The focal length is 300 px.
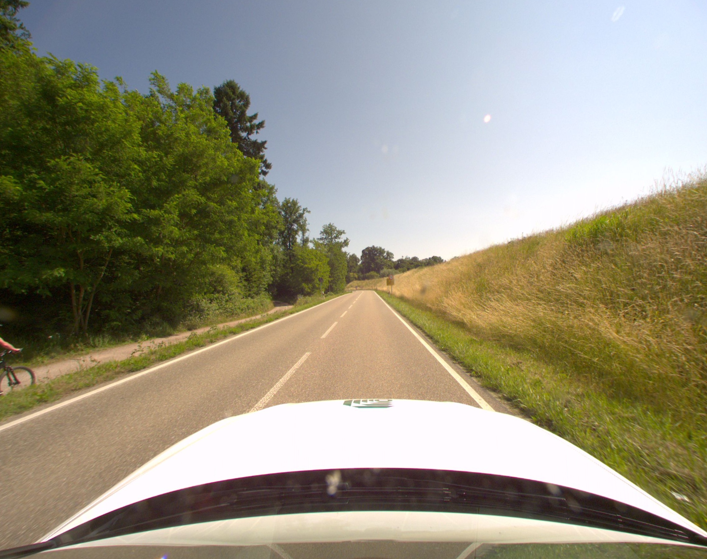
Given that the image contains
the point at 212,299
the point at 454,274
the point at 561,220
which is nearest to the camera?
the point at 561,220

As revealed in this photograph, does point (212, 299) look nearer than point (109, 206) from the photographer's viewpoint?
No

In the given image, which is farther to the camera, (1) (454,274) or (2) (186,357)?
(1) (454,274)

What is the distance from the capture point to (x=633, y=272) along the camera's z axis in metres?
7.38

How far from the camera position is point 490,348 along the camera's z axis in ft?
21.6

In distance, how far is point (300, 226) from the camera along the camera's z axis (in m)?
68.3

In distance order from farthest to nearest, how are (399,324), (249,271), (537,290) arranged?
(249,271) > (399,324) > (537,290)

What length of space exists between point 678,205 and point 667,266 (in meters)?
4.26

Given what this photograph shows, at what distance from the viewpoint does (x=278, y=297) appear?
68611mm

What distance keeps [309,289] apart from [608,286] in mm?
44805

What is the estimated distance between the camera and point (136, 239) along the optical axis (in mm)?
11880

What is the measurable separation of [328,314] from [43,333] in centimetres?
1258

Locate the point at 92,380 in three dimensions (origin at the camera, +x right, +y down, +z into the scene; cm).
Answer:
(-436, 167, 518)

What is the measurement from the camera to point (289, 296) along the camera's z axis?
203 ft

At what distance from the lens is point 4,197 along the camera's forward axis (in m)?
8.99

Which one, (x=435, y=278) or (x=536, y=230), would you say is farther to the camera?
(x=435, y=278)

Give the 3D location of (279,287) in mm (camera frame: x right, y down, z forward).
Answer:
(-16848, 1915, 69912)

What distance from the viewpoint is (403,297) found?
3107 centimetres

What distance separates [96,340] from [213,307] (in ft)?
34.9

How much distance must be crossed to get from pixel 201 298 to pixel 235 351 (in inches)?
729

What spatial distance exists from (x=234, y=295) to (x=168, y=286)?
38.4ft

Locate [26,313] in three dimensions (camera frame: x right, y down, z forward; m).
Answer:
(-14.04, 1.45, 13.46)

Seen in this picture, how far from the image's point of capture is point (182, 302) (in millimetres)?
19832
